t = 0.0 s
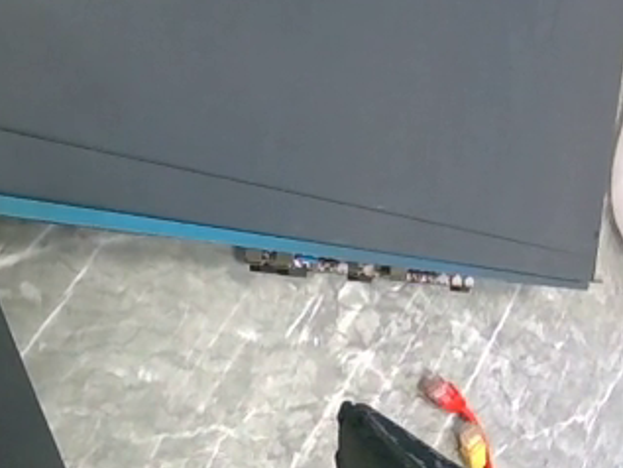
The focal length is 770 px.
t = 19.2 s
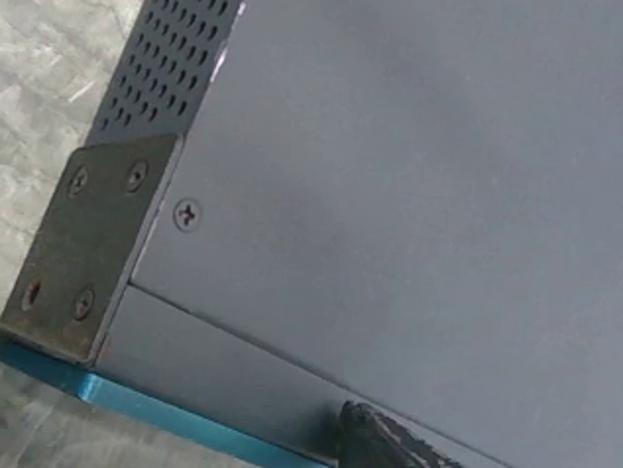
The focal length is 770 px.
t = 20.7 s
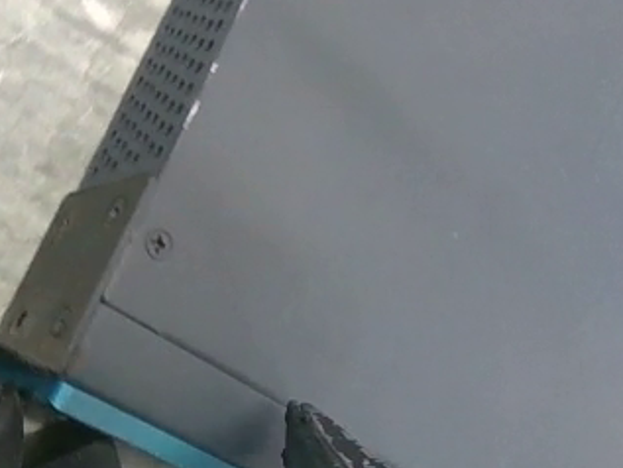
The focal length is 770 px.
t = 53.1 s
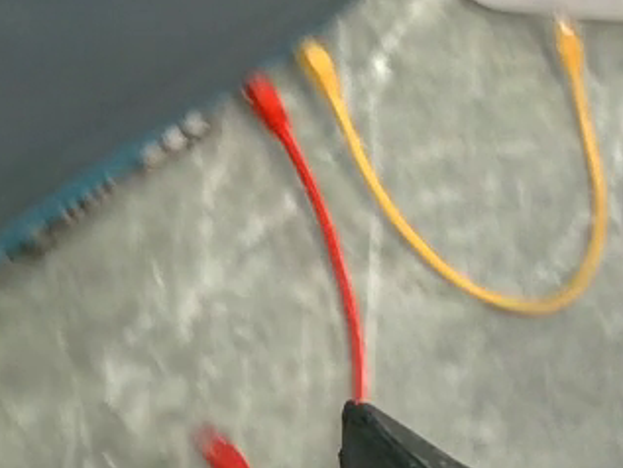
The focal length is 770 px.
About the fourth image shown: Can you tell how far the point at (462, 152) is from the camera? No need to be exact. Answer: About 51 centimeters
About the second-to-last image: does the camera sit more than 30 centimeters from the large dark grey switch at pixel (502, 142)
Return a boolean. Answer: False
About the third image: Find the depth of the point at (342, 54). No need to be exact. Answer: About 17 centimeters
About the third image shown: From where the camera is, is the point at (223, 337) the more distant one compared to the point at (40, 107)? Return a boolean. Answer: False
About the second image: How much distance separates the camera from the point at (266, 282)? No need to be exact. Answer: About 14 centimeters
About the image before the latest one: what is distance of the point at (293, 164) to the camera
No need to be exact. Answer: About 16 centimeters
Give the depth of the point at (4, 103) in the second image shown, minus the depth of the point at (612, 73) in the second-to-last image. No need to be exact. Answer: -9 centimeters
